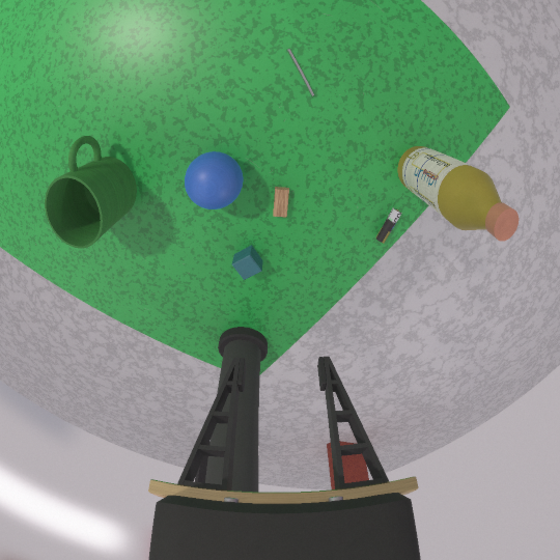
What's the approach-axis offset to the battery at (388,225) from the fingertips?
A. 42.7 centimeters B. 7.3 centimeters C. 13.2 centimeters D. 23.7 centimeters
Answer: D
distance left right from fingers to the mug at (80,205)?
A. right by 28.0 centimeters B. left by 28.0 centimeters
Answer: B
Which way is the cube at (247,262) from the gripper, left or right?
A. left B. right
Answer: A
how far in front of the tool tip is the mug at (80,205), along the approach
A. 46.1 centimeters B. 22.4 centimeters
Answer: B
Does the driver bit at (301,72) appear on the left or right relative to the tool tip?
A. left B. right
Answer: B
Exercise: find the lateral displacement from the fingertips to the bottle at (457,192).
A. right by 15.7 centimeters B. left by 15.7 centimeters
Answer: A
